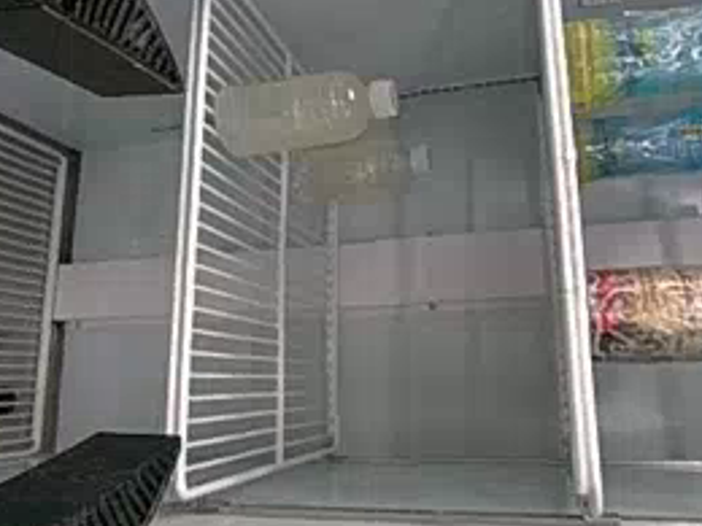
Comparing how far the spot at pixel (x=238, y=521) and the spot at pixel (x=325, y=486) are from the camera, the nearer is the spot at pixel (x=238, y=521).
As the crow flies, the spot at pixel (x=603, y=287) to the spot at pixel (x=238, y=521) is 298 mm.
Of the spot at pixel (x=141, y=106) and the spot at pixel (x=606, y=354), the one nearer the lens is the spot at pixel (x=606, y=354).
